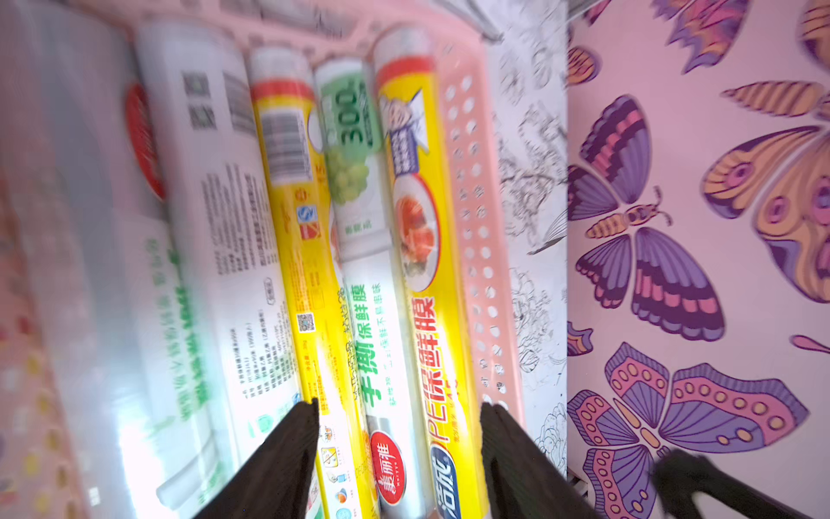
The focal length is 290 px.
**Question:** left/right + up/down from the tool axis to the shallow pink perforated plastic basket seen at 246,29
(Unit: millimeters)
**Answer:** 74 millimeters left; 115 millimeters up

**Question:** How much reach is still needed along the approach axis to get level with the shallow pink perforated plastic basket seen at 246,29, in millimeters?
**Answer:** 108 millimeters

